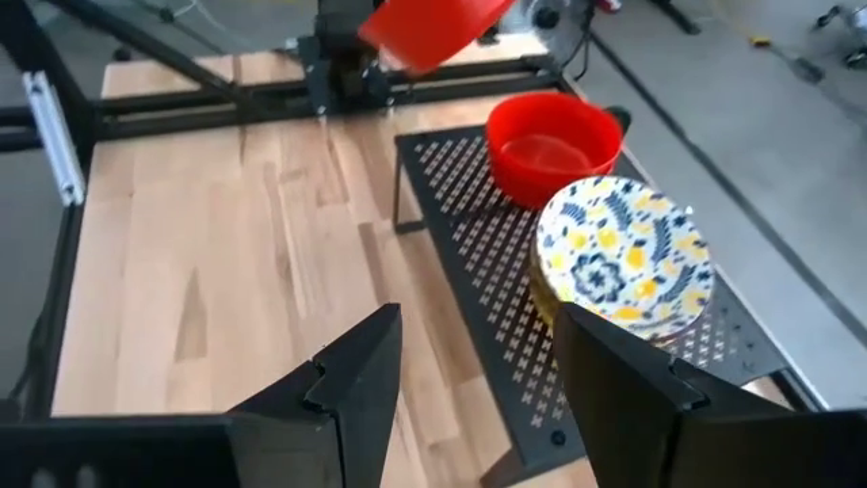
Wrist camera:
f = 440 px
fingertip-to-red mini bowl at (556, 136) displacement ... 10.4 centimetres right; 0.4 centimetres up; 35.8 centimetres forward
the patterned bowl at (621, 246) left/right of gripper ... right
forward distance from fingertips along the gripper's pointing direction to the patterned bowl at (621, 246) ... 21.7 centimetres
